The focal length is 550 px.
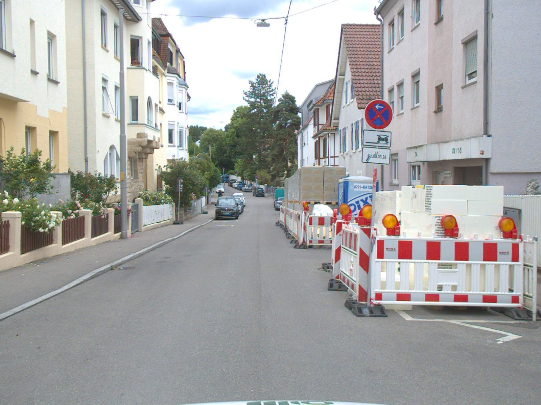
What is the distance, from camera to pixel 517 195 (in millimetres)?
13084

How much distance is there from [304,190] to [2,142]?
1030 centimetres

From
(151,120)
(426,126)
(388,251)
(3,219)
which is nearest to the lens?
(388,251)

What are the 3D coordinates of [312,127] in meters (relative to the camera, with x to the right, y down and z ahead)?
(4.83, -8.19, 62.10)

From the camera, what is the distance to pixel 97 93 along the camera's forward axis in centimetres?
2513

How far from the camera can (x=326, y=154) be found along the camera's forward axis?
47867 mm

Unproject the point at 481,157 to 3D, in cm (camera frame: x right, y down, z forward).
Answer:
(539, -110, 1403)

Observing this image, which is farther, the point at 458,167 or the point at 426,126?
the point at 426,126

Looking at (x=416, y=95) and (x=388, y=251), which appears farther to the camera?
(x=416, y=95)

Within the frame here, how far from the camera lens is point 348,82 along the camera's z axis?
3601cm

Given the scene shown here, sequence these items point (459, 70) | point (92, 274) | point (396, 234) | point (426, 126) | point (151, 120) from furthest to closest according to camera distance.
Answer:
point (151, 120)
point (426, 126)
point (459, 70)
point (92, 274)
point (396, 234)

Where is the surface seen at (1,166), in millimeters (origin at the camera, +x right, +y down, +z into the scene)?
(-7627, -963, 15379)

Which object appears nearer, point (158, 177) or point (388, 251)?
point (388, 251)

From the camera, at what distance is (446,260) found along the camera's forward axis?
25.3 ft

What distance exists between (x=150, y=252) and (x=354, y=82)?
17831 mm

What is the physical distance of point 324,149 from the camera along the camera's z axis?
49.7 metres

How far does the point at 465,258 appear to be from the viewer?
767cm

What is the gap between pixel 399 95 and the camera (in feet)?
76.4

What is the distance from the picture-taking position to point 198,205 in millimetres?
48921

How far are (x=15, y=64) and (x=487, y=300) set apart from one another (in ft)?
46.3

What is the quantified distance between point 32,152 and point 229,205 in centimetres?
2495

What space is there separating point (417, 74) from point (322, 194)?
18.3 feet

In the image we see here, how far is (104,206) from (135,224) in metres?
2.16
